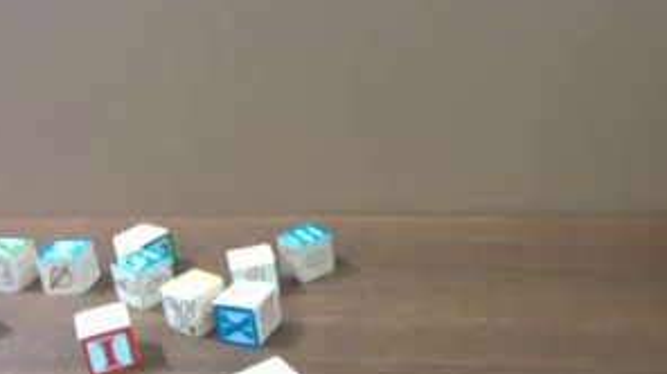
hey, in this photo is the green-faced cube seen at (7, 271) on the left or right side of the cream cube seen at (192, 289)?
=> Left
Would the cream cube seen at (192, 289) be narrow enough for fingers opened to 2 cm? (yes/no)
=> No
